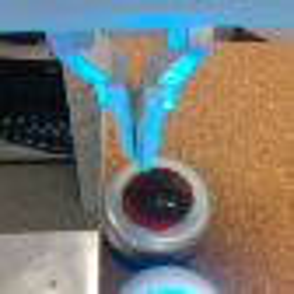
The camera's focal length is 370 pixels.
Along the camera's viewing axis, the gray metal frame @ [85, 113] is 113.3 centimetres out.
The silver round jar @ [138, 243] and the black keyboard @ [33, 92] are 145.4 centimetres apart.
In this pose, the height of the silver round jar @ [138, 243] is 4.0 centimetres.
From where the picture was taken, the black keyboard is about 154.8 centimetres away.
